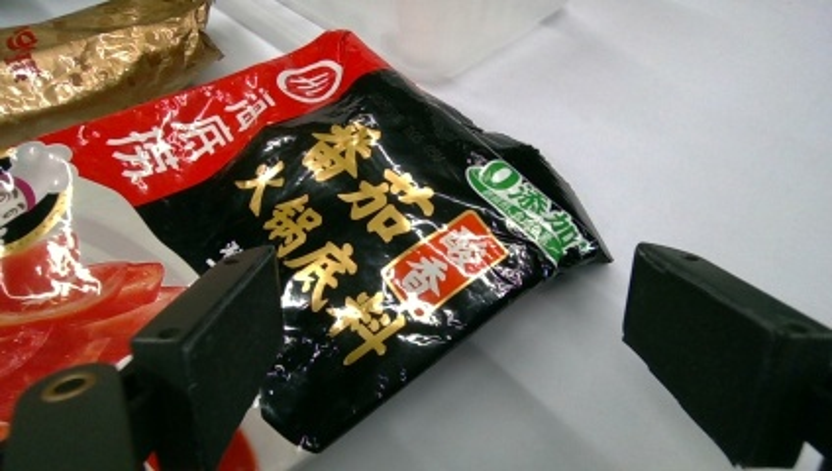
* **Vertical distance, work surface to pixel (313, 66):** 3.0 centimeters
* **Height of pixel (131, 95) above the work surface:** 1.9 centimeters
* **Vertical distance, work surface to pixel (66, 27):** 3.0 centimeters
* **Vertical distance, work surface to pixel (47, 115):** 2.1 centimeters
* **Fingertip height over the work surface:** 3.6 centimeters
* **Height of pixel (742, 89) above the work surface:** 0.0 centimeters
